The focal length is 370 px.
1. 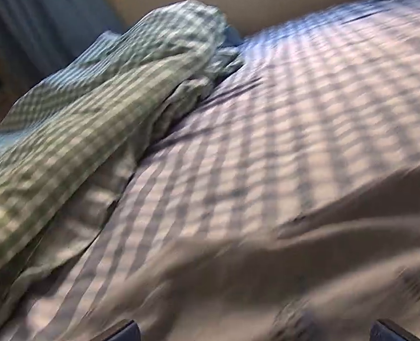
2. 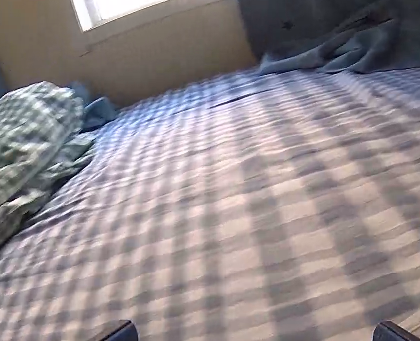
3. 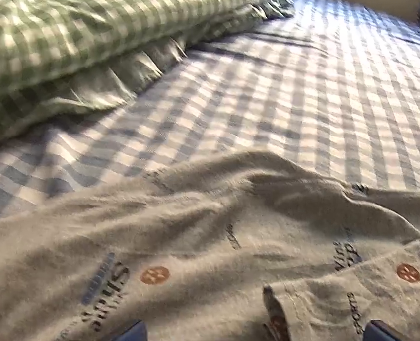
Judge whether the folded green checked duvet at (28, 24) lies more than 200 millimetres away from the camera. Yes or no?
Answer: Yes.
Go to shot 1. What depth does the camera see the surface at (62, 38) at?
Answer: Roughly 1164 millimetres from the viewpoint.
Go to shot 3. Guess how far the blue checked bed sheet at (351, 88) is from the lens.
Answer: 479 millimetres from the camera.
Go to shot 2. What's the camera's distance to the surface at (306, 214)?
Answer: 324 millimetres, roughly.
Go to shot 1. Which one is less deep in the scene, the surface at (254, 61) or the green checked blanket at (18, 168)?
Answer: The green checked blanket at (18, 168) is nearer the lens.
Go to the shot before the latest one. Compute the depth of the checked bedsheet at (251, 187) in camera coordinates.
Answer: Around 405 millimetres.
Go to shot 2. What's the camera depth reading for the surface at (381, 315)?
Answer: It's about 199 millimetres away.
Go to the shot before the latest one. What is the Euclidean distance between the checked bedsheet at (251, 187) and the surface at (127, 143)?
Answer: Estimated: 400 millimetres.
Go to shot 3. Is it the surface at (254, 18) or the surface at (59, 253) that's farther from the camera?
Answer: I'd go with the surface at (254, 18).
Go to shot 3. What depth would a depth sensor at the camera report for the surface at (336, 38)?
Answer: About 674 millimetres.
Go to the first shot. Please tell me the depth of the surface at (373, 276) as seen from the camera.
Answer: Around 167 millimetres.
